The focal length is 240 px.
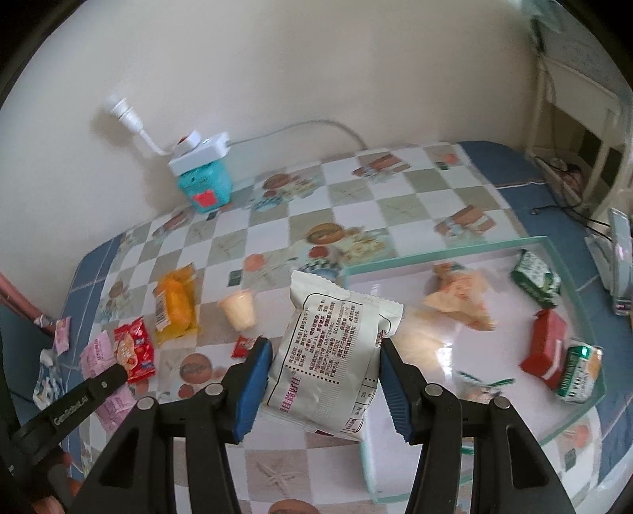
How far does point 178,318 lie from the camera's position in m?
0.26

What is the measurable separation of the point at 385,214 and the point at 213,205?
1.006 feet

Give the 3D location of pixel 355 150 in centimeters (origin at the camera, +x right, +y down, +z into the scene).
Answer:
(6.9, -25.4, 43.0)

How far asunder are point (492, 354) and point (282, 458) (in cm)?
23.3

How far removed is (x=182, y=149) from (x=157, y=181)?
0.15 meters

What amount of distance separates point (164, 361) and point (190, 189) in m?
0.29

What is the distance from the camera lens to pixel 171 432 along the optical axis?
0.193 feet

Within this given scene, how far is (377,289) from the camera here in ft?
0.86

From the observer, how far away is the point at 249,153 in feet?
1.33

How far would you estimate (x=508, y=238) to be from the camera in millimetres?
265

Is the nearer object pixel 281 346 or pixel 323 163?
pixel 281 346

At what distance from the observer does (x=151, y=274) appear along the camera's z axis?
14.17 inches

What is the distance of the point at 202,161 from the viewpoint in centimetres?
33.9

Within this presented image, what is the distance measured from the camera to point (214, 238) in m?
0.37

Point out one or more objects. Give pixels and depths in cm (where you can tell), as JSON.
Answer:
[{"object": "green pack", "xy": [536, 283]}, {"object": "green-and-white pack", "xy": [580, 368]}, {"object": "pale crumpled pack", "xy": [459, 301], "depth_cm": 17.2}, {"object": "white pack", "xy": [332, 356], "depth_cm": 10.8}, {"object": "red pack", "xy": [544, 348]}]

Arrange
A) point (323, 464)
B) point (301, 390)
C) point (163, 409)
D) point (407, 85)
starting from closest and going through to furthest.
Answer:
point (163, 409), point (301, 390), point (323, 464), point (407, 85)

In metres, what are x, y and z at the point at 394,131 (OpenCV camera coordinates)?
(0.145, -0.292, 0.401)

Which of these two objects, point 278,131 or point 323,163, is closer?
point 278,131
